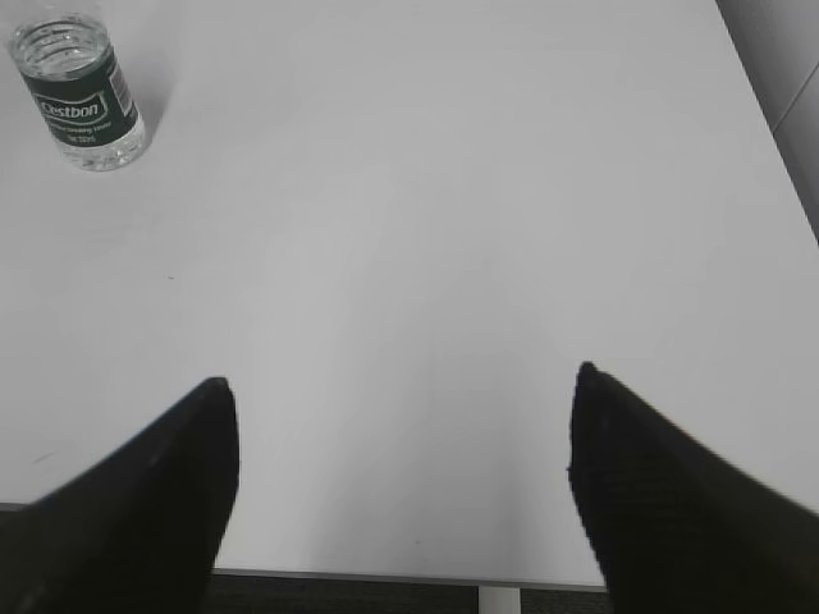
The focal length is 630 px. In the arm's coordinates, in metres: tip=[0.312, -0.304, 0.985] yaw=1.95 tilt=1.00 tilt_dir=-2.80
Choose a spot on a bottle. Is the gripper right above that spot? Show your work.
Bottle: pixel (60, 50)
Where the gripper would land: (373, 580)
Gap right in the picture: about -0.189 m
Gap up in the picture: about 0.272 m
Picture right, in the arm's axes = (cos(yaw), sin(yaw)) = (cos(1.95), sin(1.95)) = (-0.370, 0.929)
Picture up, in the arm's axes = (-sin(yaw), cos(yaw)) = (-0.929, -0.370)
Move = gap right * picture right + gap up * picture up = -0.189 * (-0.370, 0.929) + 0.272 * (-0.929, -0.370) = (-0.183, -0.276) m
Target = tip + move = (0.312, -0.304) + (-0.183, -0.276) = (0.129, -0.580) m
Length of the move = sqrt((-0.183)^2 + (-0.276)^2) = 0.331 m
Lined up (within 0.02 m)? 0.331 >= 0.02, so no
